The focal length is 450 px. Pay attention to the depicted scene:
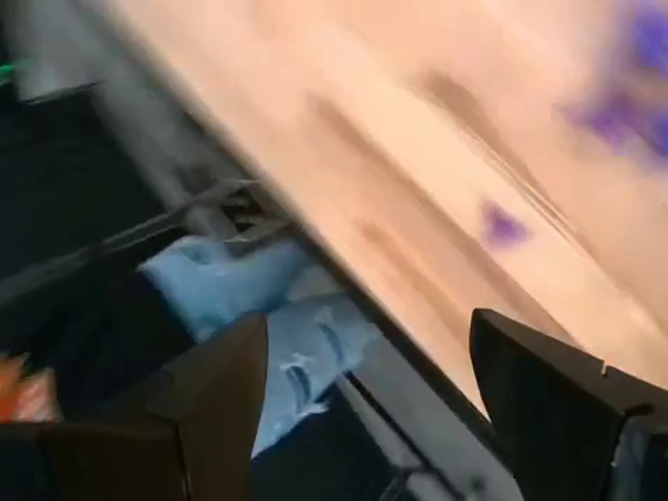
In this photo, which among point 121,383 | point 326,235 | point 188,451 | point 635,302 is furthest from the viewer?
point 121,383

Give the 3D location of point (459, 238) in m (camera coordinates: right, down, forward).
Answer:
(0.068, -0.006, 0.243)

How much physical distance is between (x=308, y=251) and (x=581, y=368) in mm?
276

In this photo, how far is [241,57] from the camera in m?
0.300

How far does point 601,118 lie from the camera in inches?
6.83

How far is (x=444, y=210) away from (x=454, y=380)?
0.119m

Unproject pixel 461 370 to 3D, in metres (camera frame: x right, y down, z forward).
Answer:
(0.081, 0.076, 0.286)

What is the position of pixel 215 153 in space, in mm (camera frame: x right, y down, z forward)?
(-99, -80, 372)

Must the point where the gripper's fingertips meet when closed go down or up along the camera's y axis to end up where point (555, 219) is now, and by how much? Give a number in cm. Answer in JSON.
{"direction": "up", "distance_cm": 3.3}

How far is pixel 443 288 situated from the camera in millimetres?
267

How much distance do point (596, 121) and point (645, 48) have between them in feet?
0.095

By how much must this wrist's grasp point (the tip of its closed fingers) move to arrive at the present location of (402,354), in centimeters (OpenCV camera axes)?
(3.8, 5.5, 21.0)

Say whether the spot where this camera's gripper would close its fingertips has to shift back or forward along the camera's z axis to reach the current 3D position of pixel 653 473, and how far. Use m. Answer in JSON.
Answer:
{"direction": "back", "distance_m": 0.056}

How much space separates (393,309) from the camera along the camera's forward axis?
12.04 inches

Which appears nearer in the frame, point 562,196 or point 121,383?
point 562,196

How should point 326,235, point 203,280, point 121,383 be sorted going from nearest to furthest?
point 326,235
point 121,383
point 203,280

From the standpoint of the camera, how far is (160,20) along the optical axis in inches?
13.56

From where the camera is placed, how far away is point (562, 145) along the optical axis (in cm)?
18.7

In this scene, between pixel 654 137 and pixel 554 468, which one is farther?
pixel 654 137

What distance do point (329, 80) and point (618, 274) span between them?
0.178 metres

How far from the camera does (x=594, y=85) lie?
0.170m

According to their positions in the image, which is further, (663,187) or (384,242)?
(384,242)

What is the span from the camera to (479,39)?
19.1 centimetres

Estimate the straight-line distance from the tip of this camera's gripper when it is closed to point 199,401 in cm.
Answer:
5.4

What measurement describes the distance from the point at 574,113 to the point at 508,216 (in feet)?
0.183

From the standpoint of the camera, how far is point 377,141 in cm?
25.2
